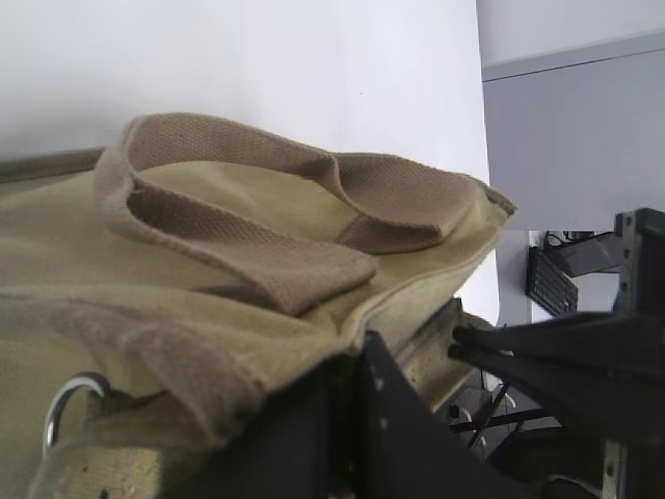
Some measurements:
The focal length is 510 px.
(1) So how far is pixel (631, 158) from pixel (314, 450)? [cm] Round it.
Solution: 123 cm.
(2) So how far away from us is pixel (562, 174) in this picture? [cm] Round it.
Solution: 119 cm.
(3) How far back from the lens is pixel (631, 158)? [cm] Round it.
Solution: 110 cm.
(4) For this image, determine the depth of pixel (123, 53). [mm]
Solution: 283 mm.
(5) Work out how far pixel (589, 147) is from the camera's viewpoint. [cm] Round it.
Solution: 115 cm.
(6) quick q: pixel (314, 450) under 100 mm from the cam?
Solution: Yes.
